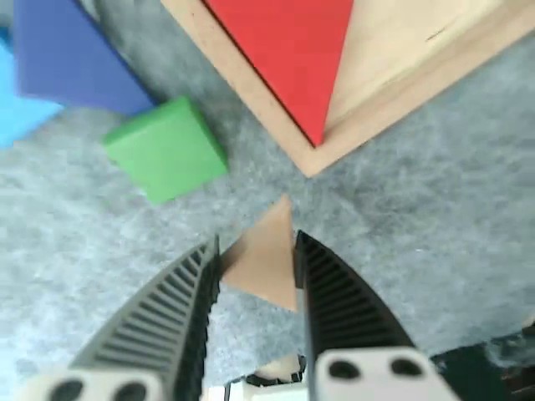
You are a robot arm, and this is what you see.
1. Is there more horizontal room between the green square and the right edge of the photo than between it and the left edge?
yes
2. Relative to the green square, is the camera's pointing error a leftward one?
no
